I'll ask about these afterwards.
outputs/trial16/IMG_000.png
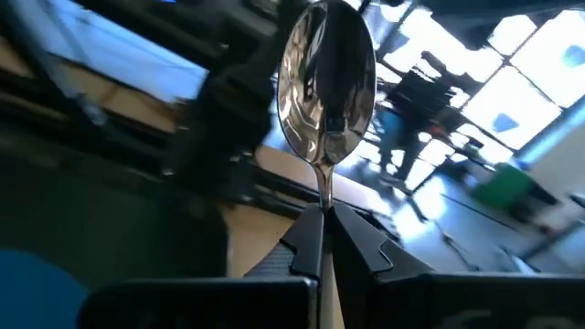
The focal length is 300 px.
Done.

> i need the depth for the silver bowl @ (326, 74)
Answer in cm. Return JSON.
{"estimate_cm": 10.4}
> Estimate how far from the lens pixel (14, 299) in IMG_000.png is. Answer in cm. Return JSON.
{"estimate_cm": 20.4}
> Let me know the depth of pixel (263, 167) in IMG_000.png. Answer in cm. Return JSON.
{"estimate_cm": 53.5}
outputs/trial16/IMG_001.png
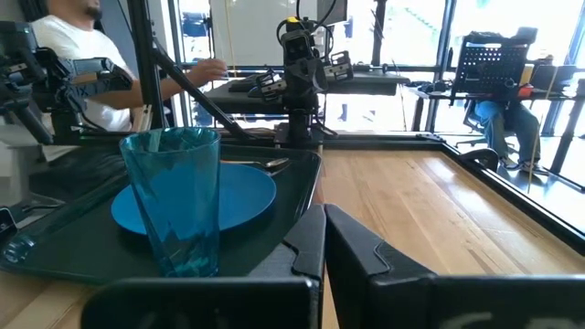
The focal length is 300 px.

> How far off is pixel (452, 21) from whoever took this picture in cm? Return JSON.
{"estimate_cm": 326.8}
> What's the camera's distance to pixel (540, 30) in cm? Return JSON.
{"estimate_cm": 208.0}
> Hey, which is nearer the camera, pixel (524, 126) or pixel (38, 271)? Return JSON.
{"estimate": "pixel (38, 271)"}
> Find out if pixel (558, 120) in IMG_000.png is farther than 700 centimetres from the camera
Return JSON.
{"estimate": false}
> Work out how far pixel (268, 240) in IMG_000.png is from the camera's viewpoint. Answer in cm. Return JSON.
{"estimate_cm": 40.9}
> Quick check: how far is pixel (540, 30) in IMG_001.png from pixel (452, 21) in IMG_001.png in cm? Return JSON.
{"estimate_cm": 135.1}
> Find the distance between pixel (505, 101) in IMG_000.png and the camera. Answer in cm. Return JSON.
{"estimate_cm": 378.9}
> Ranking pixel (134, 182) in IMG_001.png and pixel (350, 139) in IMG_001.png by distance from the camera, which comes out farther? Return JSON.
{"estimate": "pixel (350, 139) in IMG_001.png"}
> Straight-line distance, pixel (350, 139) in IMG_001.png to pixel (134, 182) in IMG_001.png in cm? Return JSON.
{"estimate_cm": 62.2}
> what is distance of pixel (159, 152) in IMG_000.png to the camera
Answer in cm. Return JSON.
{"estimate_cm": 38.9}
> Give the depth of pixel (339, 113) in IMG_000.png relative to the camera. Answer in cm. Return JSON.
{"estimate_cm": 10.6}
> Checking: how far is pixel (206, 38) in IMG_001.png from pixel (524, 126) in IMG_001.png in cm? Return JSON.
{"estimate_cm": 340.8}
